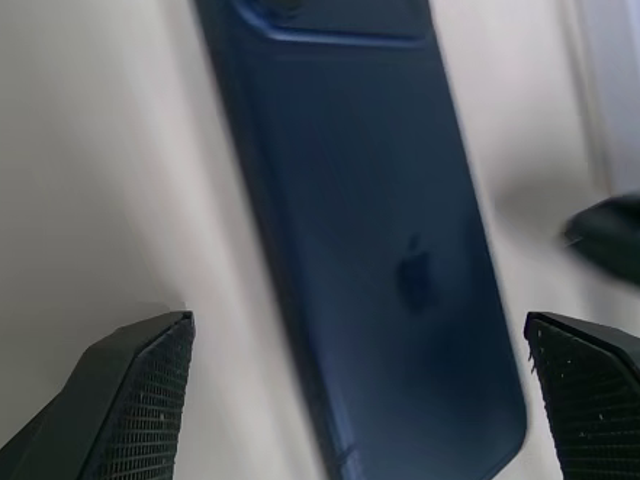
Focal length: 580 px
Query: Determine whether pixel (108, 411) is positioned farther from the camera than pixel (35, 18). Return a boolean.
Result: false
Query: What's the depth to pixel (145, 300) (meters)? Leave out the unit.
Result: 0.094
Query: Between pixel (34, 380) and pixel (108, 411), how far is it (meters)? Leave out the unit.
Result: 0.020
Query: How far from the camera would you say pixel (0, 180) is (meters)? Leave out the unit.
Result: 0.082
Query: Tell me how far into the scene pixel (134, 218) sits, measured from the camera. (in meters) Leave out the unit.
Result: 0.095
Query: Could you tell me how far apart pixel (134, 218) and pixel (35, 18) really are (meters)? Leave out the unit.
Result: 0.034
Query: Distance from pixel (0, 180) to pixel (145, 300) (meters)? Leave out the unit.
Result: 0.028
Query: Could you estimate how far pixel (34, 380) is from the camera (meters)? Leave out the unit.
Result: 0.077
